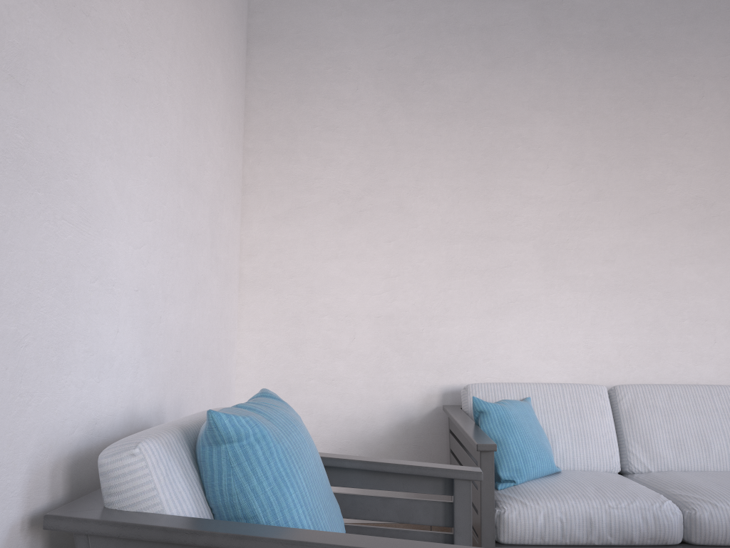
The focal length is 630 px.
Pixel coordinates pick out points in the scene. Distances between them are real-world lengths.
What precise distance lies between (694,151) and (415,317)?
1.65 metres

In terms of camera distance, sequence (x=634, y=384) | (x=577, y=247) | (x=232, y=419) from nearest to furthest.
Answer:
(x=232, y=419)
(x=634, y=384)
(x=577, y=247)

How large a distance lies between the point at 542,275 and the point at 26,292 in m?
2.50

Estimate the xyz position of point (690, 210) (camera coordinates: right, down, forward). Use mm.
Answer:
(1628, -316, 3163)

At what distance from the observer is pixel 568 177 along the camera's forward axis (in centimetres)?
317

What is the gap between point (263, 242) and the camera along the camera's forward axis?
3.10 m

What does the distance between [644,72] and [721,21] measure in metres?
0.50

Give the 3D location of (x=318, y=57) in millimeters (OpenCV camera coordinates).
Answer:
(-237, -1097, 3204)

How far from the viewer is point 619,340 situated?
3.09 m

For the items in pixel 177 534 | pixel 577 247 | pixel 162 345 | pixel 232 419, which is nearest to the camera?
pixel 177 534

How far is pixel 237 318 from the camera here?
9.96 ft

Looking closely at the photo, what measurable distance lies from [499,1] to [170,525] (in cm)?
304

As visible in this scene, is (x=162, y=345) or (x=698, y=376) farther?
(x=698, y=376)

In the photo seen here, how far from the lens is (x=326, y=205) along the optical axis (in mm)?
3122

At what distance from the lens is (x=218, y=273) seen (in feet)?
8.53

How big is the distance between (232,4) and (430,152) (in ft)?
3.77

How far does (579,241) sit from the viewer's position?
10.3 ft

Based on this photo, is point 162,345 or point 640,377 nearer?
point 162,345

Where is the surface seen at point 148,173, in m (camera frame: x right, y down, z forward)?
(-0.58, -0.27, 1.70)

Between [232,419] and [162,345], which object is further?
[162,345]

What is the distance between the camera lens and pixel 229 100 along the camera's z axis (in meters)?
2.78

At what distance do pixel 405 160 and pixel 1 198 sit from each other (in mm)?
2342

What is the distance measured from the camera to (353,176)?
10.3ft
